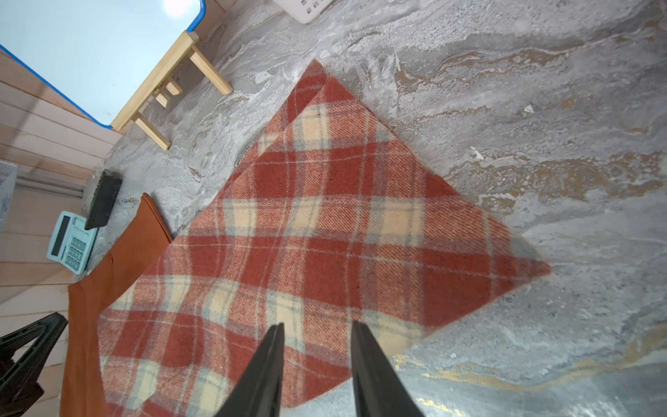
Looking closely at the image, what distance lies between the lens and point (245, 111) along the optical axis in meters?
0.37

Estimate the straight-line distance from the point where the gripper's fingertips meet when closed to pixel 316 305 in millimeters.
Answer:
134

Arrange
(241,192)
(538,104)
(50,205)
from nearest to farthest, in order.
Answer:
(538,104) < (241,192) < (50,205)

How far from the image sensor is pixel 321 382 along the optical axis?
0.696ft

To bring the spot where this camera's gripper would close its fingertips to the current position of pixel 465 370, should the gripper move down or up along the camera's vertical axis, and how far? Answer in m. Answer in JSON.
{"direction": "down", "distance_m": 0.061}

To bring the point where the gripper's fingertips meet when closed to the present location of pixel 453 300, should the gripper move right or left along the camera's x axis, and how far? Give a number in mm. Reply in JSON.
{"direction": "right", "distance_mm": 101}

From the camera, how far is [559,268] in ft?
0.51

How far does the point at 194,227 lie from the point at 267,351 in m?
0.32

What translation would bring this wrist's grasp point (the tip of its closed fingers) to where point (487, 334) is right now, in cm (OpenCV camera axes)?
(11.8, 3.5, 7.2)

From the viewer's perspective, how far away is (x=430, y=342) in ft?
0.60

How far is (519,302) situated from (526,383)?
0.05 meters

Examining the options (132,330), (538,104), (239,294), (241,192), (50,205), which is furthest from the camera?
(50,205)

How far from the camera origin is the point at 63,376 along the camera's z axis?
50.4cm

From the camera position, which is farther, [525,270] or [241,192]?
[241,192]

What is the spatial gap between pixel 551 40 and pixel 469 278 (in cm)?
18.7

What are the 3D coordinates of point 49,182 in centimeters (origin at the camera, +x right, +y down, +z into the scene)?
(-75.7, -6.0, 64.4)

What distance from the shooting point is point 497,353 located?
163mm

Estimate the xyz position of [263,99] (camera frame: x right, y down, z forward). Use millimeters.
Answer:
(-88, -150, 351)

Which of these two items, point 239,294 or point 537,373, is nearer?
point 537,373

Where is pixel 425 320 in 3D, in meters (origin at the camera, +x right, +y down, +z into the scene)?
(0.082, 0.085, 0.187)

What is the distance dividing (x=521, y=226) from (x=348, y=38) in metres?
0.27

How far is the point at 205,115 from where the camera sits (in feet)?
1.41

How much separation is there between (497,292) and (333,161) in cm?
17.6

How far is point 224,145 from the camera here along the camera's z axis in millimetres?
379

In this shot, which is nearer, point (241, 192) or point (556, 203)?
point (556, 203)

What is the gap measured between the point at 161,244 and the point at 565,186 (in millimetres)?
513

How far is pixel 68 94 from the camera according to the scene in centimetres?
38.8
